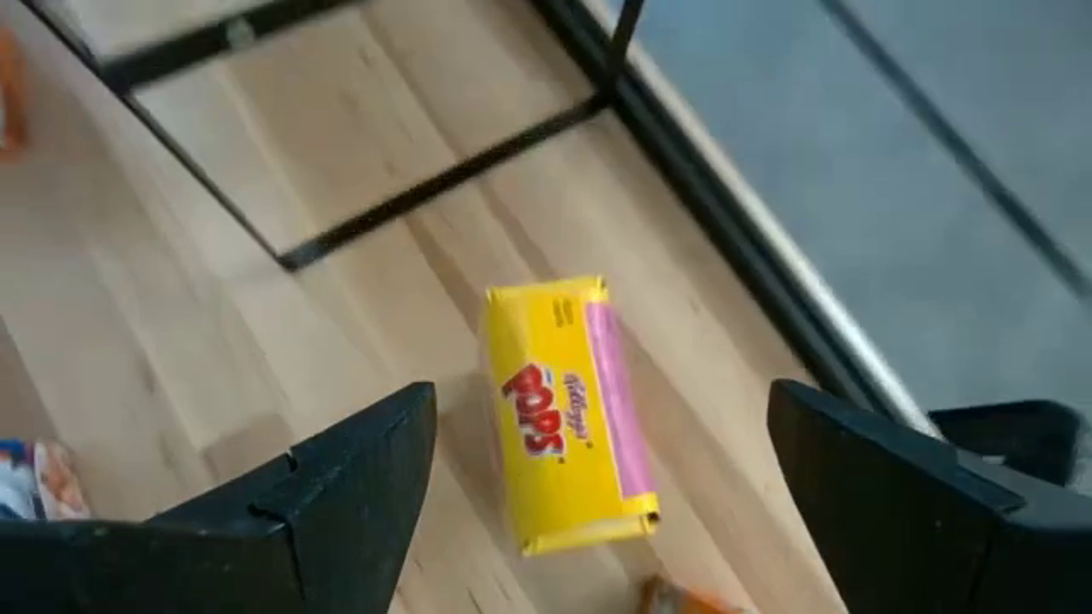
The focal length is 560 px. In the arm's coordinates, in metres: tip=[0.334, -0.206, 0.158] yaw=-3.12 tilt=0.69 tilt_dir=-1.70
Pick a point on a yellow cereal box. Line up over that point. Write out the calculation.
Yellow cereal box: pixel (577, 485)
Going straight down, the gripper lands at: (578, 427)
Error right in the image ≈ 0.000 m
Error up in the image ≈ -0.015 m
Image right, in the arm's axes = (cos(yaw), sin(yaw)) = (cos(-3.12), sin(-3.12)) = (-1.000, -0.022)
Image up, in the arm's axes = (-sin(yaw), cos(yaw)) = (0.022, -1.000)
Move = error right × image right + error up × image up = 0.000 × (-1.000, -0.022) + (-0.015) × (0.022, -1.000) = (0.000, 0.015) m
New position = tip + move = (0.334, -0.206) + (0.000, 0.015) = (0.334, -0.191) m
Distance to move = √(0.000² + 0.015²) = 0.015 m
Lined up already (within 0.02 m)? 0.015 < 0.02, so yes
